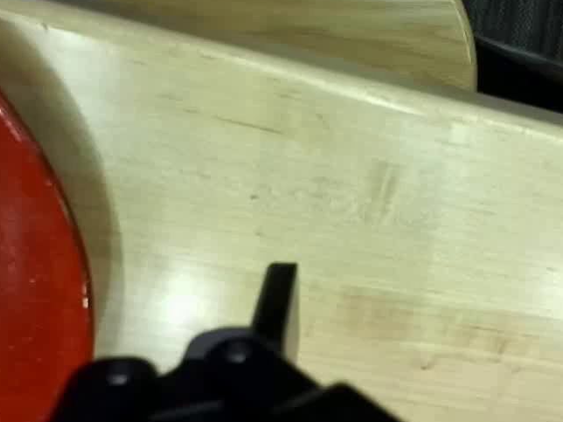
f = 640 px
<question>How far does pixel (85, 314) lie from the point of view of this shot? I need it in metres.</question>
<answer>0.222 metres</answer>
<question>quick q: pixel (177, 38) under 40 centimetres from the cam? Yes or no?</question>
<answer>yes</answer>
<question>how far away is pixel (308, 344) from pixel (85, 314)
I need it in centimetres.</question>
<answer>8.7 centimetres</answer>
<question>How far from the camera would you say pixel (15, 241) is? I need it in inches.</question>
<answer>8.5 inches</answer>
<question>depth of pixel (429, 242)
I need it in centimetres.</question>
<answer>24.5 centimetres</answer>
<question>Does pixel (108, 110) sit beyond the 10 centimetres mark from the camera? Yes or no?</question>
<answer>yes</answer>
